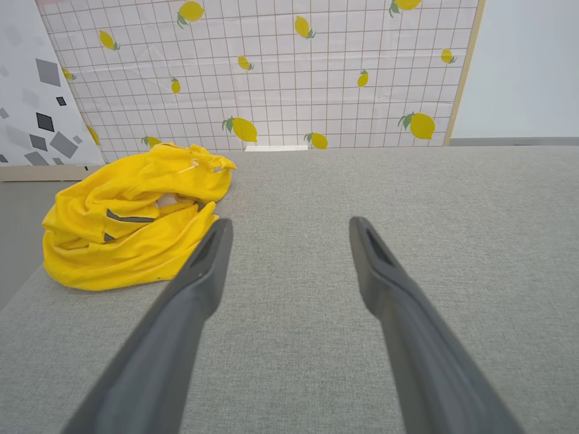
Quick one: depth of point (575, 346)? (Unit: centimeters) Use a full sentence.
The range from the camera to point (575, 346) is 21.9 centimeters.

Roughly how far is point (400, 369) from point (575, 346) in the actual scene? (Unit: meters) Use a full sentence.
The distance of point (400, 369) from point (575, 346) is about 0.251 meters.

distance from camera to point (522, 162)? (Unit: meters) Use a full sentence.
From the lens, point (522, 162) is about 0.429 meters away.

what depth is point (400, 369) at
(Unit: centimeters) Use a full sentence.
Relative to the camera, point (400, 369) sits at a depth of 6.8 centimeters.

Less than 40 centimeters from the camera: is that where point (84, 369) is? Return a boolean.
True

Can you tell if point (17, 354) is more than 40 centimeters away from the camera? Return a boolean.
False

